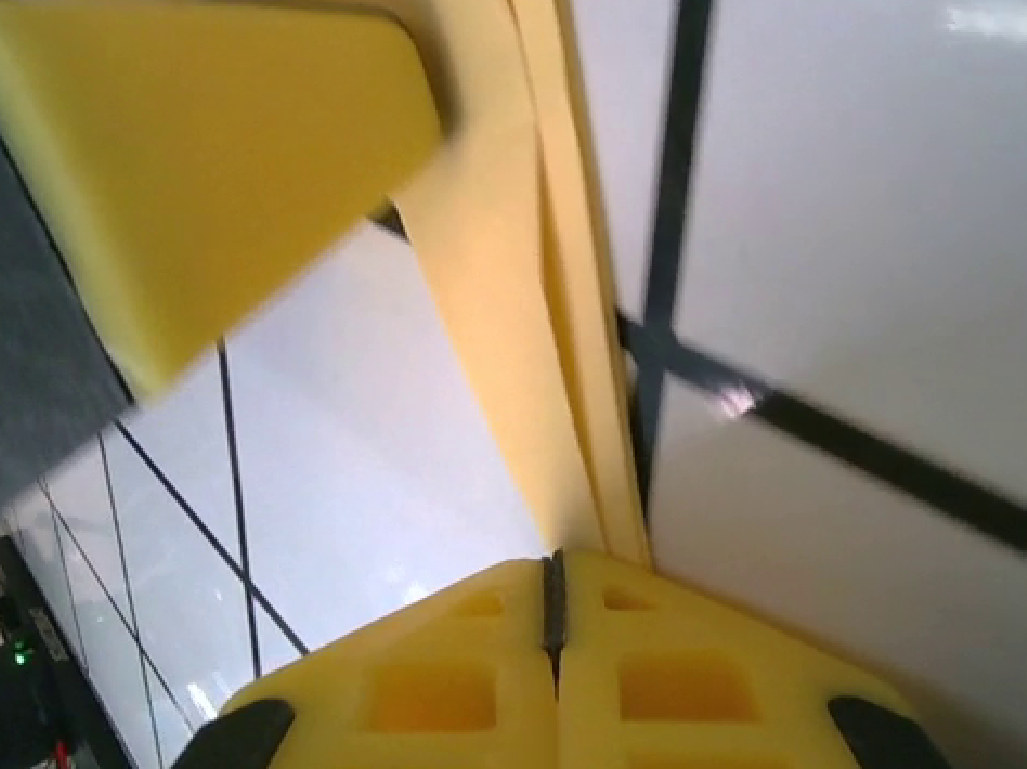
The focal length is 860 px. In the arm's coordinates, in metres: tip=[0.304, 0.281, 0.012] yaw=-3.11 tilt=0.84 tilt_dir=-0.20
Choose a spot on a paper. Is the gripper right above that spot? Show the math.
Paper: pixel (508, 243)
Spot straight below the gripper: (586, 591)
Offset right in the image ≈ -0.006 m
Offset up in the image ≈ 0.040 m
Image right, in the arm's axes = (cos(yaw), sin(yaw)) = (cos(-3.11), sin(-3.11)) = (-1.000, -0.032)
Image up, in the arm's axes = (-sin(yaw), cos(yaw)) = (0.032, -1.000)
Move = offset right × image right + offset up × image up = -0.006 × (-1.000, -0.032) + 0.040 × (0.032, -1.000) = (0.007, -0.040) m
New position = tip + move = (0.304, 0.281) + (0.007, -0.040) = (0.311, 0.241) m
Distance to move = √(0.007² + (-0.040)²) = 0.041 m
Lined up (within 0.02 m)? 0.041 ≥ 0.02, so no
